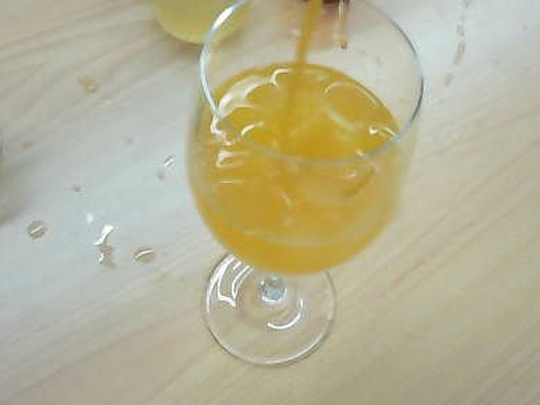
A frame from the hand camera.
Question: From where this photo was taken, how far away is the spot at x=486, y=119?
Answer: The camera is 0.426m from the spot at x=486, y=119.

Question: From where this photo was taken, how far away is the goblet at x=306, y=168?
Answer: The camera is 0.185m from the goblet at x=306, y=168.

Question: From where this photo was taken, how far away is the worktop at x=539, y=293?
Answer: The camera is 0.368m from the worktop at x=539, y=293.

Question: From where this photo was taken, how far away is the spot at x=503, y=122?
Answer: The camera is 0.426m from the spot at x=503, y=122.

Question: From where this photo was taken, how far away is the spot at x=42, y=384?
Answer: The camera is 0.328m from the spot at x=42, y=384.

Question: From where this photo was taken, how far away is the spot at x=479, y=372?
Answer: The camera is 0.343m from the spot at x=479, y=372.

